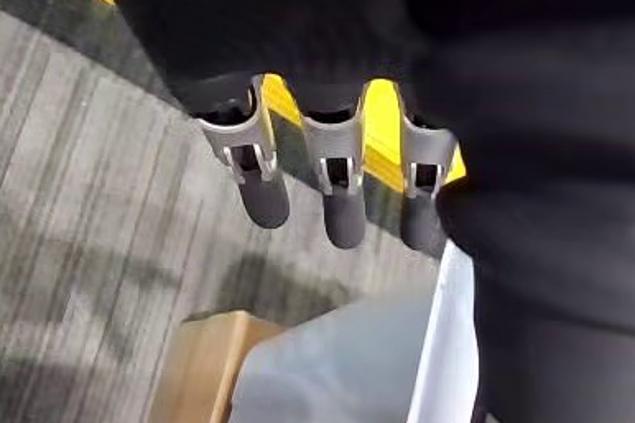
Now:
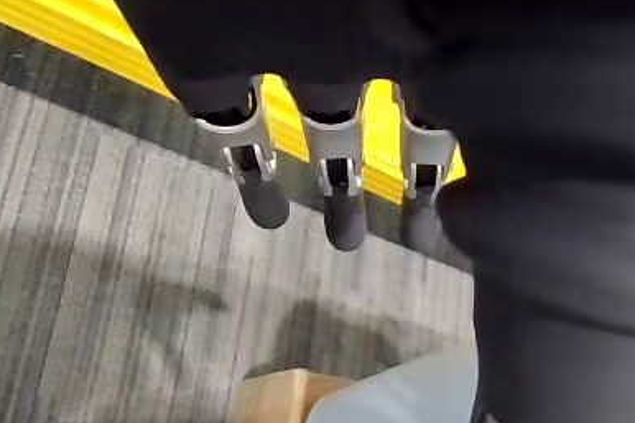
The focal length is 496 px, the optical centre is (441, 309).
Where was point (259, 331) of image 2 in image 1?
[202, 277]
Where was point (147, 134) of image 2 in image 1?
[103, 58]
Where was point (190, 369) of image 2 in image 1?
[125, 308]
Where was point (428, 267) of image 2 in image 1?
[383, 237]
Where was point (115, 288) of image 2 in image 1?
[52, 212]
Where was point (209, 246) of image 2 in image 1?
[158, 183]
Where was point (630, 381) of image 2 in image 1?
on the gripper
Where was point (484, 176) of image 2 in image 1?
on the gripper
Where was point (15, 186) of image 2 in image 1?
out of view
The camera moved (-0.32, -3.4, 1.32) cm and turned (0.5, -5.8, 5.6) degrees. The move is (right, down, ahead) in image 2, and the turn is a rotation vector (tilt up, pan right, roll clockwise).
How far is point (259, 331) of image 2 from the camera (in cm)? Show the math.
Match in image 1: (202, 277)
Lens distortion: small
Corrected for the turn = (202, 277) rotated by (-0.5, 5.8, -5.6) degrees = (260, 303)
Shift in y = 303 - 331 = -28 px
Pixels from centre = 303 - 309 = -6 px
Depth = (focal length × move down - pixels from centre × move ahead) / shift = (496 × (-3.4) - (-6) × 1.32) / (-28) = (-1686.4 - (-7.92)) / (-28) = -1678.48 / (-28) = 59.9 cm
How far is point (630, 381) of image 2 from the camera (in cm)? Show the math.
Match in image 1: it moves with the camera, so can't triangulate
Estimated depth ≈ 6.6 cm
